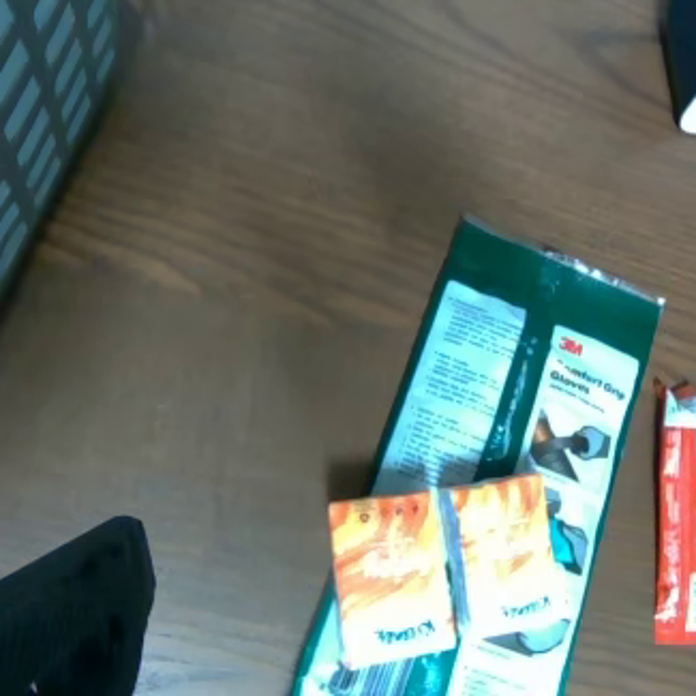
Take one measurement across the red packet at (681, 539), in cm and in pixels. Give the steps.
True size ≈ 14.8 cm
Edges: (681, 386), (681, 643)
Size in pixels = 643 - 386 = 257 px
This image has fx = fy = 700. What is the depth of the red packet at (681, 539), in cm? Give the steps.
Distance from the camera = focal length * true size / size in pixels = 700 * 14.8 / 257 = 40.3 cm
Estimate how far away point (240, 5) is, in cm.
44.0
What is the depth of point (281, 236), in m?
0.404
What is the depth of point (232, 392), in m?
0.373
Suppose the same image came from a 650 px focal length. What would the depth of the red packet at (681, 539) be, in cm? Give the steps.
Distance from the camera = focal length * true size / size in pixels = 650 * 14.8 / 257 = 37.4 cm
